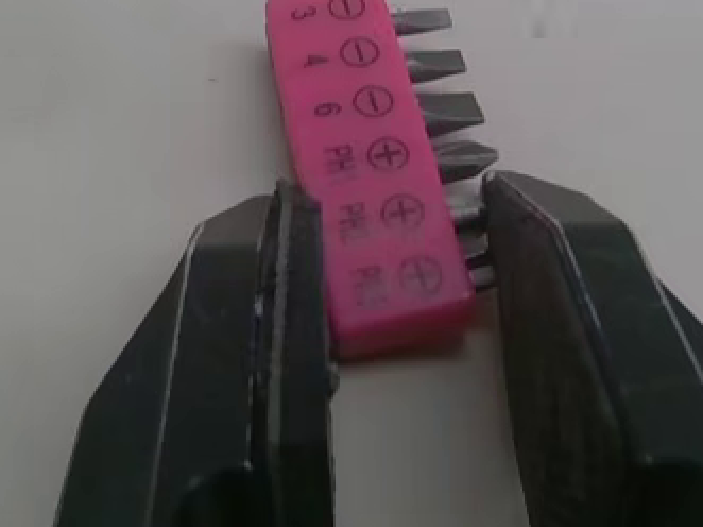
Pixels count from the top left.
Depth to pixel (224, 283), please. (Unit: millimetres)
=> About 72 mm
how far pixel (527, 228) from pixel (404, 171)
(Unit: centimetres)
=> About 2.0 cm
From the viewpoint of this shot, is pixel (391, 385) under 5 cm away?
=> No
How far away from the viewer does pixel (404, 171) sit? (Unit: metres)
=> About 0.098 m
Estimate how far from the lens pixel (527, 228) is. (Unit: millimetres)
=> About 84 mm
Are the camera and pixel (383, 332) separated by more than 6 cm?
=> Yes
